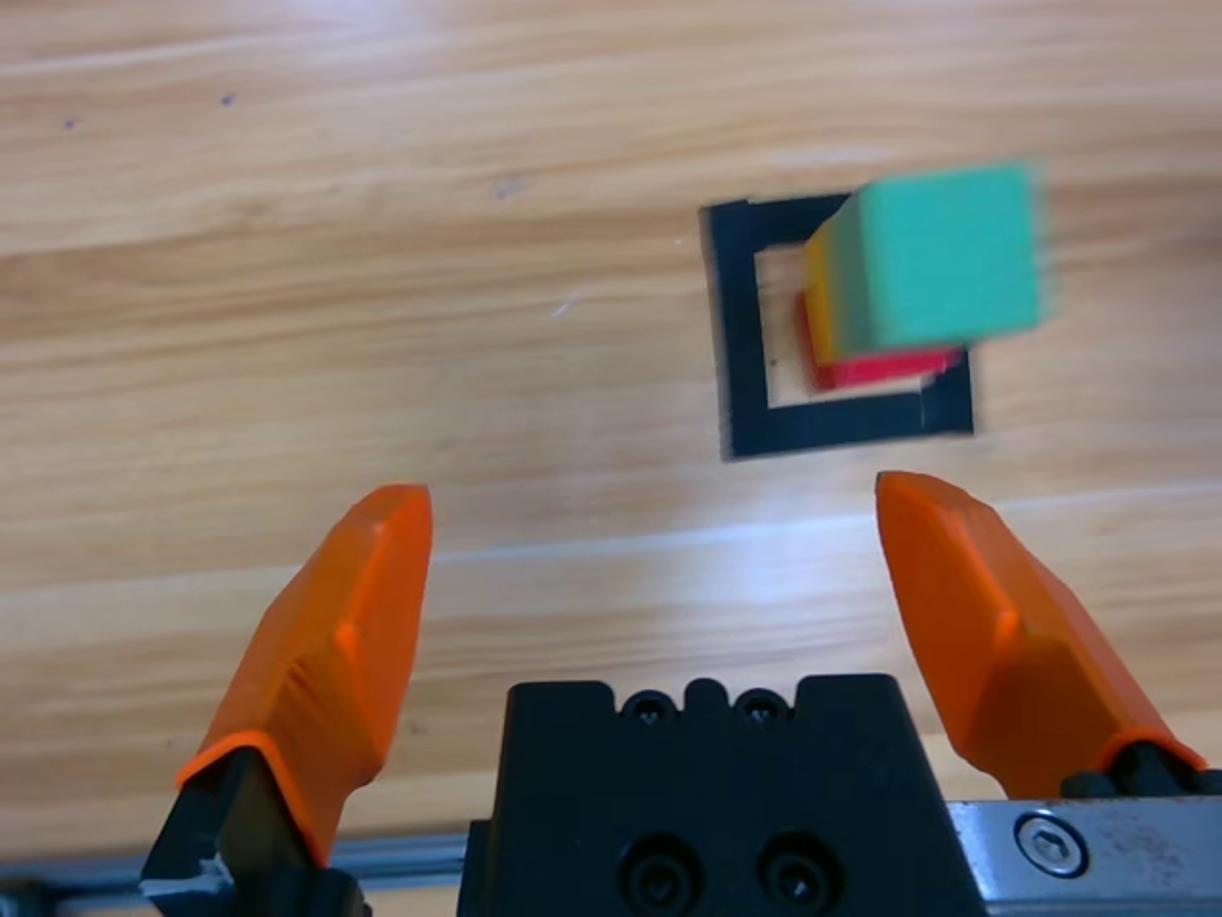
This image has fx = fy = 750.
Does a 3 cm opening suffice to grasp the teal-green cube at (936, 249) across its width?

no

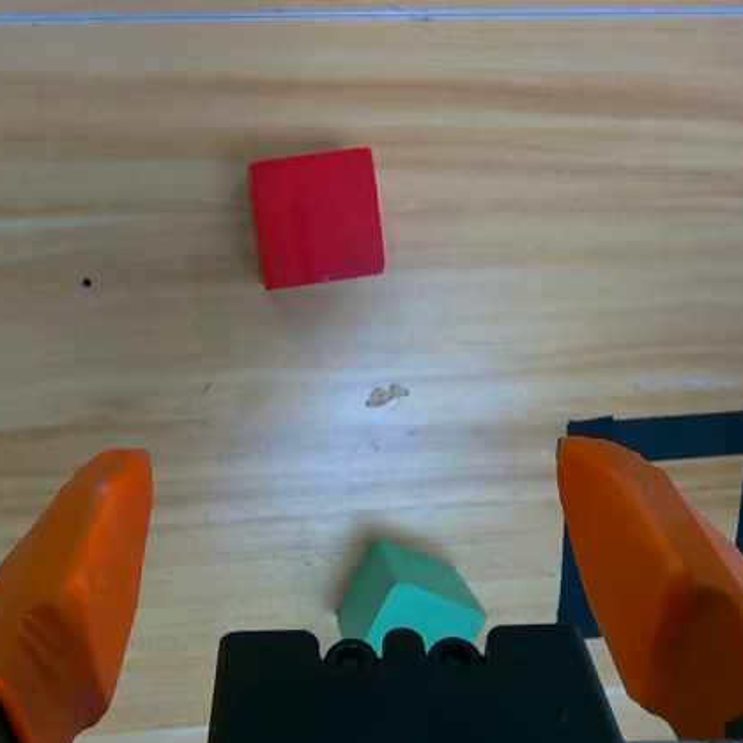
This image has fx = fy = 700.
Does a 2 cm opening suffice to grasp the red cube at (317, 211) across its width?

no

